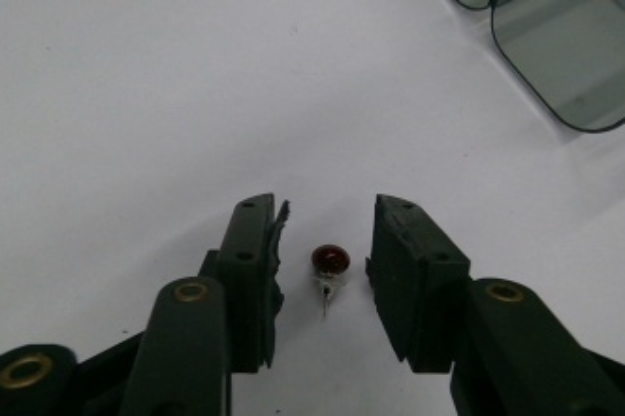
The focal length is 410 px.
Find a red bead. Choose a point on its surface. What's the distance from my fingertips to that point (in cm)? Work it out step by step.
Where the fingertips would meet: pixel (334, 233), depth ≈ 11.2 cm
Red bead: pixel (328, 256), depth ≈ 12.3 cm
Forward = object depth - fingertip depth = 12.3 - 11.2 = 1.1 cm
Right of the fingertips ≈ -0.1 cm
Down from the fingertips ≈ 0.7 cm
Total distance = √(forward² + right² + down²) = √(1.1² + (-0.1)² + 0.7²) = 1.3 cm
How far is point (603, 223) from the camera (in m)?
0.137
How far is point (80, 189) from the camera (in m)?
0.135
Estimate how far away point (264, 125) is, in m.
0.144
